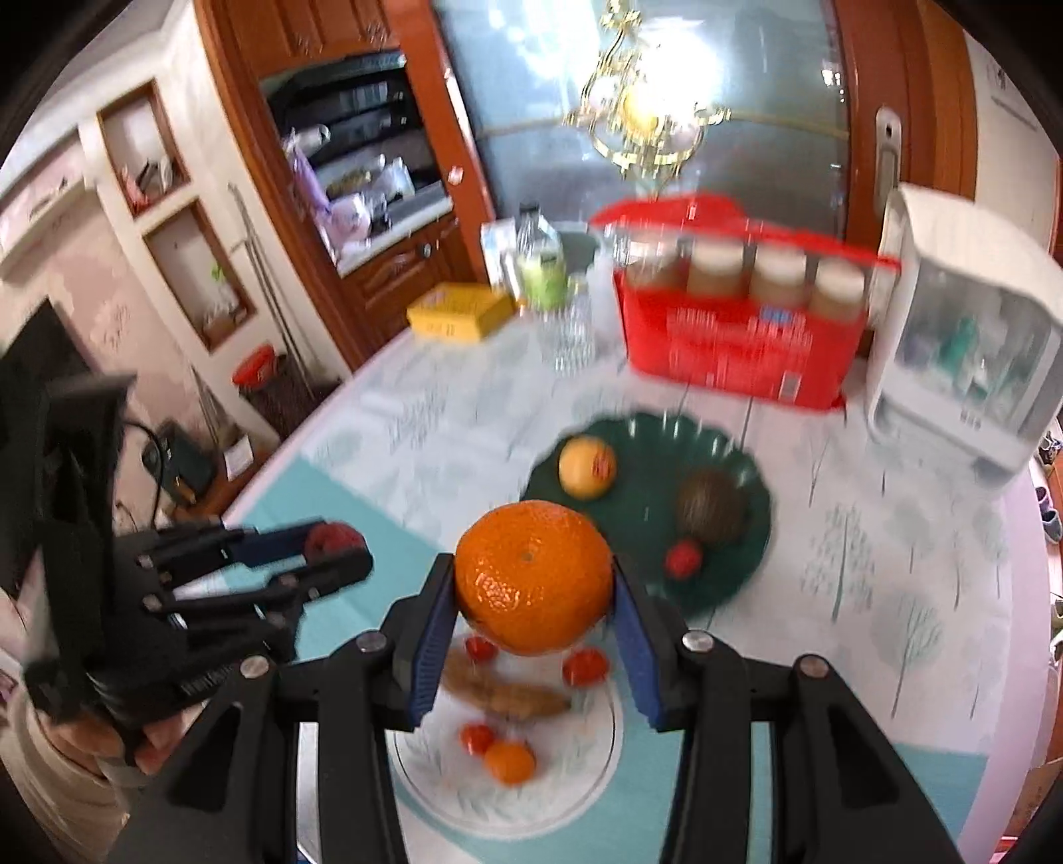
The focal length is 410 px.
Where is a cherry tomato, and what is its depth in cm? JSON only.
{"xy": [584, 667], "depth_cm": 28.1}
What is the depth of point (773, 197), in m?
0.409
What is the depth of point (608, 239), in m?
0.390
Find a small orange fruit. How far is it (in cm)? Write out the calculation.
Location: (588, 460)
Opposite edges: (587, 436), (587, 500)
Size in pixels = 500 − 436 = 64 px
True size ≈ 6.2 cm
Distance = focal length × true size ÷ size in pixels = 410 × 6.2 ÷ 64 = 39.7 cm
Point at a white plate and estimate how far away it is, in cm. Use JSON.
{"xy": [577, 745], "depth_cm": 26.1}
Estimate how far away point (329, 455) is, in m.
0.556
